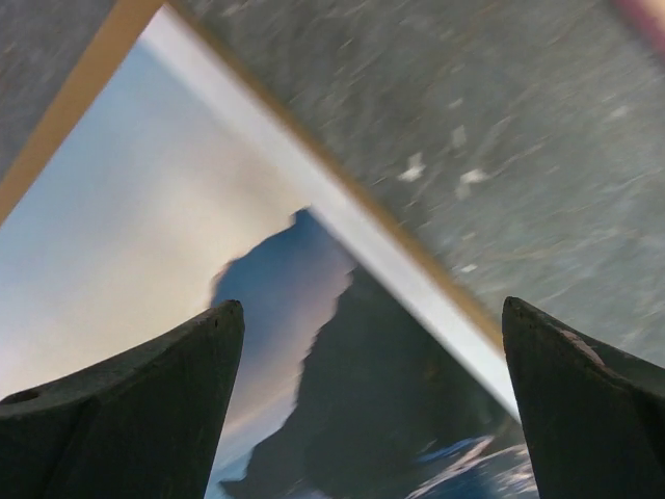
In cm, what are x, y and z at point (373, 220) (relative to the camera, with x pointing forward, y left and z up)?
(19.4, -1.8, 1.2)

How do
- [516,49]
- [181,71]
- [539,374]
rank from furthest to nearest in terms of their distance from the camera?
[181,71] → [516,49] → [539,374]

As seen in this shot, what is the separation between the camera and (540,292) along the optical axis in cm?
19.7

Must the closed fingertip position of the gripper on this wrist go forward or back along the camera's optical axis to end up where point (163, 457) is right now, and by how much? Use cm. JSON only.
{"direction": "back", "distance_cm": 5.3}

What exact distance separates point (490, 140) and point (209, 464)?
5.82 inches

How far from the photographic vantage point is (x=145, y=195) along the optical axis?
20.7 centimetres

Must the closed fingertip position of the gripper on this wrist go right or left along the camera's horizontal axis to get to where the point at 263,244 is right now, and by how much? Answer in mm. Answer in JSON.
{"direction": "left", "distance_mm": 43}

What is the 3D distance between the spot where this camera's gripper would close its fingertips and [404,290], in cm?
6.1

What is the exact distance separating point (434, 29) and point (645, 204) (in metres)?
0.11

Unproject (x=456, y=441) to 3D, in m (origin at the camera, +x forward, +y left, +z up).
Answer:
(0.241, -0.069, -0.106)

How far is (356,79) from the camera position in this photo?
0.17 m

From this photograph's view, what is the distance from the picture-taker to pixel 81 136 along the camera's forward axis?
0.658 ft

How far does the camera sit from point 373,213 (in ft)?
0.64

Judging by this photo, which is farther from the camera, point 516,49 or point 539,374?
point 516,49

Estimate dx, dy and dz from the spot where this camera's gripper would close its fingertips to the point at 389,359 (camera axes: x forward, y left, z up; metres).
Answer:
(0.075, -0.016, -0.036)

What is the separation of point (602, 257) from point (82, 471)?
19.5 centimetres

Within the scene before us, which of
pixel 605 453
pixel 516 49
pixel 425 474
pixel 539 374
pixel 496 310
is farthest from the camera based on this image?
pixel 425 474

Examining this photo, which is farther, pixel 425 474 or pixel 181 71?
pixel 425 474

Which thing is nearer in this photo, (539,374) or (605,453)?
(605,453)

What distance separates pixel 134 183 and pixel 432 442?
20.0 cm

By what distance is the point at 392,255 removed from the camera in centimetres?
19.9

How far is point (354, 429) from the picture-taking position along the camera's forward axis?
248mm

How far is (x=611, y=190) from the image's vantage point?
0.17 m

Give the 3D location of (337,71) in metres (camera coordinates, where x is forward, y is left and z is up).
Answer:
(0.173, -0.002, 0.068)

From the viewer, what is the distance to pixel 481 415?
0.757ft

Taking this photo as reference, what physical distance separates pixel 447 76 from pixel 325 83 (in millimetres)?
47

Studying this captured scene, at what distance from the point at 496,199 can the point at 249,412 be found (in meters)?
0.17
